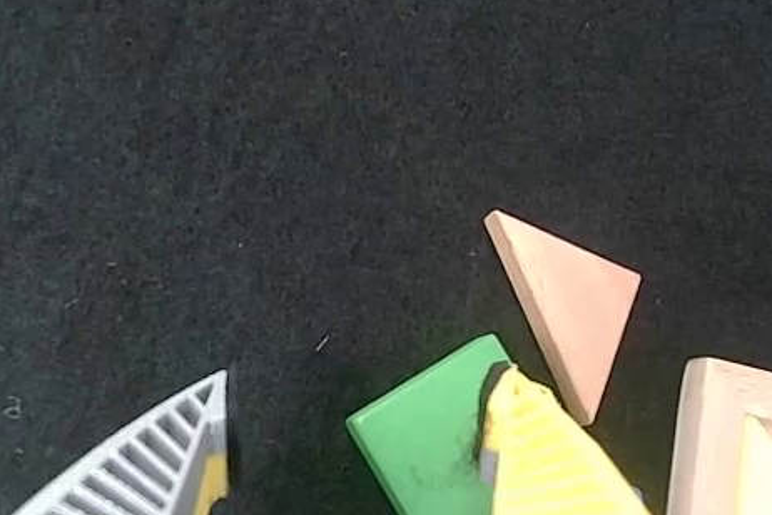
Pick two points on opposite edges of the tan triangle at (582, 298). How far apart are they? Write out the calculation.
Physical size ≈ 2.6 cm
Edges: (530, 322), (637, 274)
Apparent size = √((637 − 530)² + (322 − 274)²) = 117 px
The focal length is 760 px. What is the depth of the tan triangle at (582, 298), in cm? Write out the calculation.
Distance = focal length × physical size / apparent size = 760 × 2.6 / 117 = 16.9 cm
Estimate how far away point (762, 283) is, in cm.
17.1
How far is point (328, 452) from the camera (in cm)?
15.6
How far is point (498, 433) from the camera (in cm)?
12.2
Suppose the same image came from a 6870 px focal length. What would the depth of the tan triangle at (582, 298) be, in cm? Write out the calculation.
Distance = focal length × physical size / apparent size = 6870 × 2.6 / 117 = 152.7 cm
